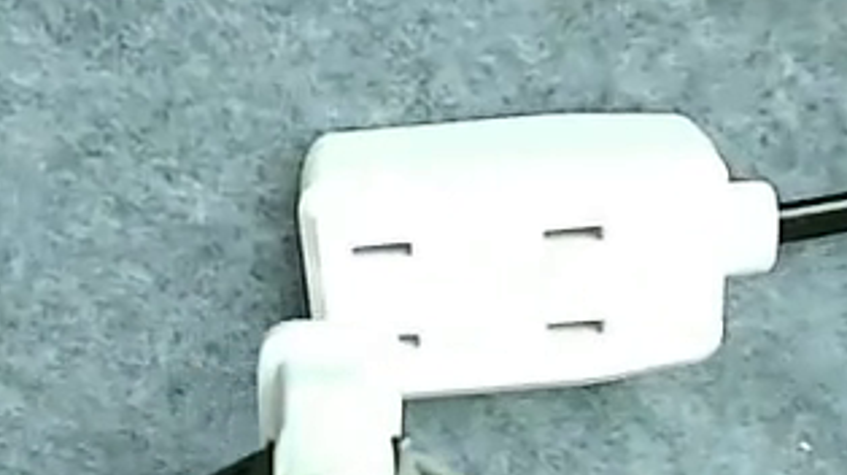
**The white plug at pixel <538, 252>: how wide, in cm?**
About 3.3 cm across.

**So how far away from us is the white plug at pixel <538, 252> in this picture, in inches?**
Close to 5.5 in.

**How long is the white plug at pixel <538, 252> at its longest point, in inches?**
Roughly 2.2 in at its longest.

